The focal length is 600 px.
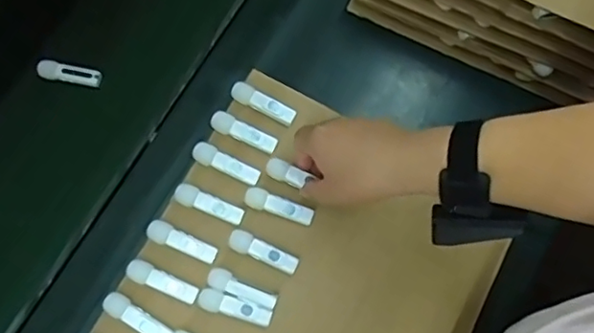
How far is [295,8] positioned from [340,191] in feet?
0.898

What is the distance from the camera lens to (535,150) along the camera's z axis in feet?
1.309

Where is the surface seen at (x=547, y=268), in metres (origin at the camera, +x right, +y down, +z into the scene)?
(0.209, 0.085, 0.505)

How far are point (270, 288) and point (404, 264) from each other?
0.122 m

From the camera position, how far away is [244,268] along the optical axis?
541mm

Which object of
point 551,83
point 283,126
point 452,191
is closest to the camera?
point 452,191

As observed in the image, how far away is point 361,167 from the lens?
18.56 inches

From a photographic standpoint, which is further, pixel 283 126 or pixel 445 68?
pixel 445 68

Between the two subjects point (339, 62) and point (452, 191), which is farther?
point (339, 62)

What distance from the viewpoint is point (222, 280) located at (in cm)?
53.1

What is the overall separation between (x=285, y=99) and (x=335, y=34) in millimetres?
135

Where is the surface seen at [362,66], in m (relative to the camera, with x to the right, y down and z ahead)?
(0.072, -0.110, 0.663)

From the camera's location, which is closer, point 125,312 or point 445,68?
point 125,312

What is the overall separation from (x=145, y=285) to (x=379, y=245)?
0.210m

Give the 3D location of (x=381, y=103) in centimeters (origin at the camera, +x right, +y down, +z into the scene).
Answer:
(9.1, -6.7, 64.9)

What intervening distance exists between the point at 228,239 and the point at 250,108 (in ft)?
0.422

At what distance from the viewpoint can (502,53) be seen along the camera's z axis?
0.637 meters

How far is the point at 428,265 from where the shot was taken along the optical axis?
1.754 ft

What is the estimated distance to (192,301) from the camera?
0.526 meters

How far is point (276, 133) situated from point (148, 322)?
207 mm

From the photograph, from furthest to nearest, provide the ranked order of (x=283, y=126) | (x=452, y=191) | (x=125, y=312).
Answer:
(x=283, y=126), (x=125, y=312), (x=452, y=191)

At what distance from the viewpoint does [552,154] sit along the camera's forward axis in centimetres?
39.0

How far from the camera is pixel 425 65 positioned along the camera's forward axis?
2.195 feet
